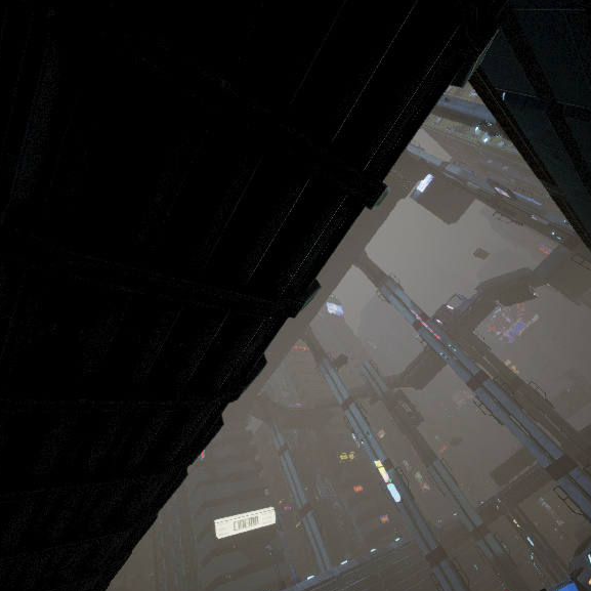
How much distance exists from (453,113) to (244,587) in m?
57.0

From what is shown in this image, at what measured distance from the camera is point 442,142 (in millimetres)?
64827

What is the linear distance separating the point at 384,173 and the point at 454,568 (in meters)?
42.3

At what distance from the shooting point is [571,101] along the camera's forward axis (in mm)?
3688

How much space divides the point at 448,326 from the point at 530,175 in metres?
24.8

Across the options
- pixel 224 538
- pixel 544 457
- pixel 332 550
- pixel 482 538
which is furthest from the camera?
pixel 332 550

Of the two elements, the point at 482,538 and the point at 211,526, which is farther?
the point at 211,526

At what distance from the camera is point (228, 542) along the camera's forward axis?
4662 cm

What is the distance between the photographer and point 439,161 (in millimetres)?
41811

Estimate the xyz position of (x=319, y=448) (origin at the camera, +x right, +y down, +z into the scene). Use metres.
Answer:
(5.16, 32.55, 70.97)

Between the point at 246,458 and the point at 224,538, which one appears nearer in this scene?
the point at 224,538

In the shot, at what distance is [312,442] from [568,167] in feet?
235

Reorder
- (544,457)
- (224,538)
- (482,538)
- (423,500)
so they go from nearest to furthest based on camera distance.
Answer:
(544,457) < (482,538) < (224,538) < (423,500)

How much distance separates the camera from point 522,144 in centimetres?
737

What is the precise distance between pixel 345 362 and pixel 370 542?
32959mm

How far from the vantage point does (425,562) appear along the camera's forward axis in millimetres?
46602

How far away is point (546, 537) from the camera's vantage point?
2645 inches

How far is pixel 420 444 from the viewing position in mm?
47213

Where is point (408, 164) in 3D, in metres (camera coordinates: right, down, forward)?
(14.16, -16.43, 40.17)

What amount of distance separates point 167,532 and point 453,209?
66927mm

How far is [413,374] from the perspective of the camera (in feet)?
171

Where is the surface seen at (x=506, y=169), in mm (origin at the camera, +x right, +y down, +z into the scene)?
(32490, -19381, 48911)

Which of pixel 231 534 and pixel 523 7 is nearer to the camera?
pixel 523 7
